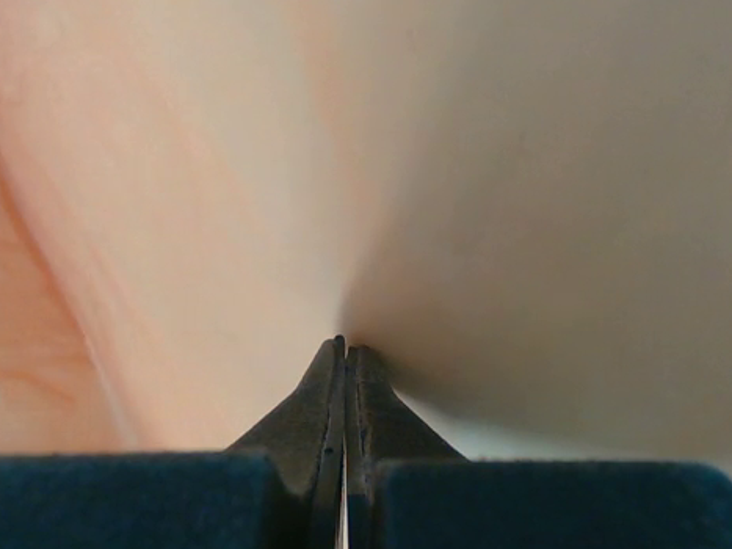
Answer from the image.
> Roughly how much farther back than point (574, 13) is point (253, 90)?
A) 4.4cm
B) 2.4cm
A) 4.4cm
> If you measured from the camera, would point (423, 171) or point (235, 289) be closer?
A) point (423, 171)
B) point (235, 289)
A) point (423, 171)
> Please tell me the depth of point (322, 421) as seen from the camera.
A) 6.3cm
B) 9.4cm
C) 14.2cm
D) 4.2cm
B) 9.4cm
